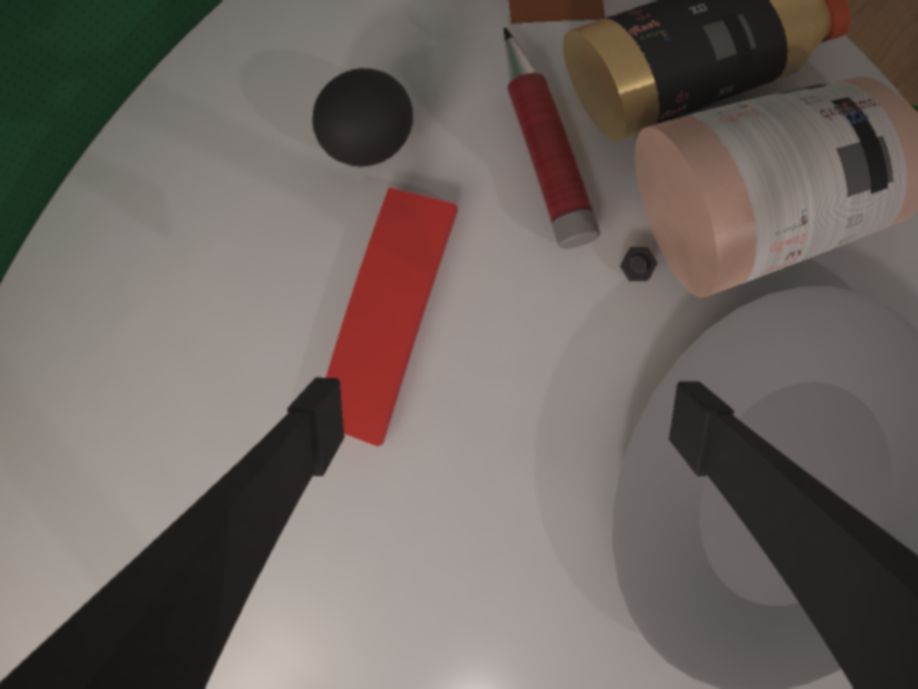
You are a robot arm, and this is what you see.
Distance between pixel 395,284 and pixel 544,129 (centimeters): 9 centimetres
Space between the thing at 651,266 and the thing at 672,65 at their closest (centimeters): 4 centimetres
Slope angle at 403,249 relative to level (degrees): 0°
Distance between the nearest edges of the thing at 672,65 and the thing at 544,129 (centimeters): 1 centimetre
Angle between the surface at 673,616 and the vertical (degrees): 71°
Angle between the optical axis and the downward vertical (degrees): 10°
